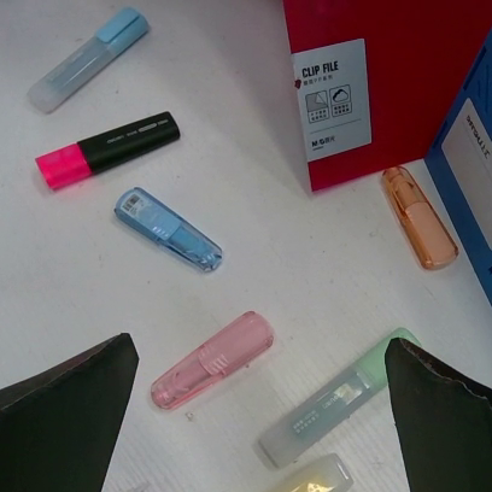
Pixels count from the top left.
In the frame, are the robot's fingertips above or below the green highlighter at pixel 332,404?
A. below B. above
B.
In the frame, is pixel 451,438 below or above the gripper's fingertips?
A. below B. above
A.
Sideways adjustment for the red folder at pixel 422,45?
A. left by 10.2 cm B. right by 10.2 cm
B.
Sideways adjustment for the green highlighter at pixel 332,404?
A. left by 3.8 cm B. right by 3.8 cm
B.
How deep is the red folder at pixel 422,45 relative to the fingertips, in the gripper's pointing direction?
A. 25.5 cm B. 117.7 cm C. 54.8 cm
A.
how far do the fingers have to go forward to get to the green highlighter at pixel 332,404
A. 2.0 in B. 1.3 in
A.
